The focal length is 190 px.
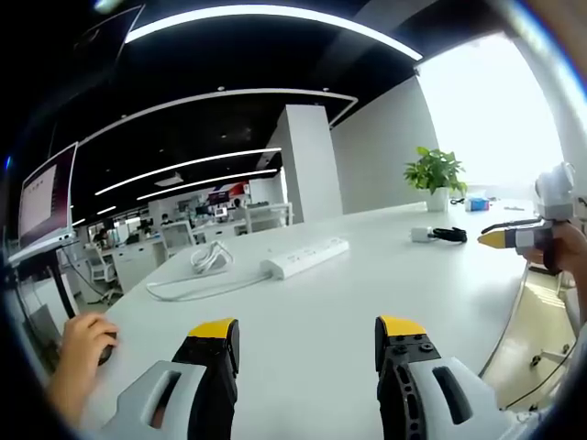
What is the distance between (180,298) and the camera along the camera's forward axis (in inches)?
11.74

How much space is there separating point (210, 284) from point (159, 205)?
18.624 feet

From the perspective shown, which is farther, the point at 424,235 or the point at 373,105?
the point at 373,105

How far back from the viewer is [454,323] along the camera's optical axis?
0.14 metres

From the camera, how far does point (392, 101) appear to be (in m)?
2.27

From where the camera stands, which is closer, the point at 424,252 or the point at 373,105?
the point at 424,252

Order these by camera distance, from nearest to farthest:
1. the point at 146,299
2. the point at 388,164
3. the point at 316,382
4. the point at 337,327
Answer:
the point at 316,382 → the point at 337,327 → the point at 146,299 → the point at 388,164

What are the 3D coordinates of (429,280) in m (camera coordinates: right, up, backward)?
(0.195, -0.075, -0.244)

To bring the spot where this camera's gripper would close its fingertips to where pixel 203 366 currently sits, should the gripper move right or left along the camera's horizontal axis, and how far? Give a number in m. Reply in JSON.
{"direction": "left", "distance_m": 0.037}

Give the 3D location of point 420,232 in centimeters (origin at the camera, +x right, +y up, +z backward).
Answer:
(29.9, -0.3, -42.5)

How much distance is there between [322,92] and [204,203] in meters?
4.10

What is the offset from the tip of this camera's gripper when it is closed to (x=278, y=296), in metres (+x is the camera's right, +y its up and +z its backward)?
(-0.035, -0.053, -0.168)

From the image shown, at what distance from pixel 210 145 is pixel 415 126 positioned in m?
4.24

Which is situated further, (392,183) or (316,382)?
(392,183)

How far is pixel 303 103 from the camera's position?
307.6 centimetres

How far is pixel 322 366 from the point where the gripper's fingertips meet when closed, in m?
0.07

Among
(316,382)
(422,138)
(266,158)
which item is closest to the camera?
(316,382)

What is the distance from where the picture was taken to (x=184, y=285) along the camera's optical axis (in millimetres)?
367

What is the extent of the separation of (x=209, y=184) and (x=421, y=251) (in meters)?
5.57

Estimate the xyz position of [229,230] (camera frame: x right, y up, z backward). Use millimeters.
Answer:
(-915, 7, -2339)

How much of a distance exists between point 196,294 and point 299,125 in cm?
348.1

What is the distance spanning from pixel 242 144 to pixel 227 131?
0.74m

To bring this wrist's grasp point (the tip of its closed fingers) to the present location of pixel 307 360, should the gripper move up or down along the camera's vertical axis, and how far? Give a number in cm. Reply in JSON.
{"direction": "down", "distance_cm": 6.9}

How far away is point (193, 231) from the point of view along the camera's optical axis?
2166 millimetres

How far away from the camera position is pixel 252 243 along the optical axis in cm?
78.0

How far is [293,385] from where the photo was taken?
12.1 cm

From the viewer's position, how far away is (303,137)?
10.485 feet
